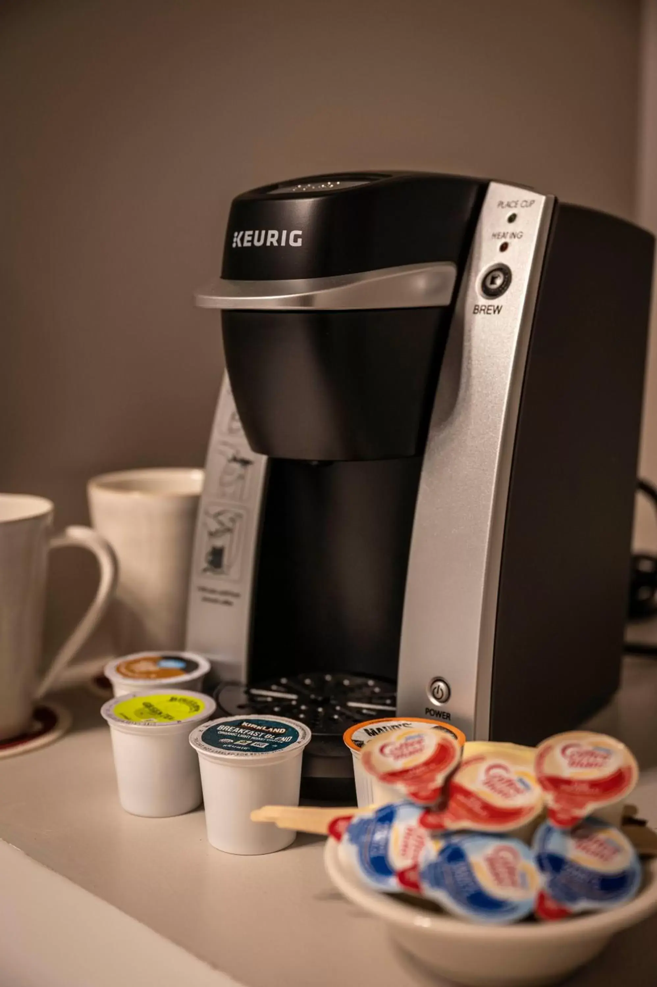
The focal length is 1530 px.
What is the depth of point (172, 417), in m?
0.918
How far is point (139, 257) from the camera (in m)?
0.883
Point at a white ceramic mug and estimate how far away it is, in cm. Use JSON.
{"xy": [148, 551], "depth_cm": 80.8}
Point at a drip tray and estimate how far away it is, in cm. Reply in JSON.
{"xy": [317, 714], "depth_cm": 68.5}
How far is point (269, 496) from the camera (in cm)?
73.4
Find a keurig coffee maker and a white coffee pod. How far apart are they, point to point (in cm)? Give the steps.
Keurig coffee maker: at (424, 453), depth: about 66.5 cm
White coffee pod: at (249, 778), depth: about 62.2 cm
Difference across the image: about 15.3 cm
Depth difference = 66.5 - 62.2 = 4.3 cm
Straight-line distance = sqrt(difference across the image^2 + depth difference^2) = sqrt(15.3^2 + 4.3^2) = 15.9 cm
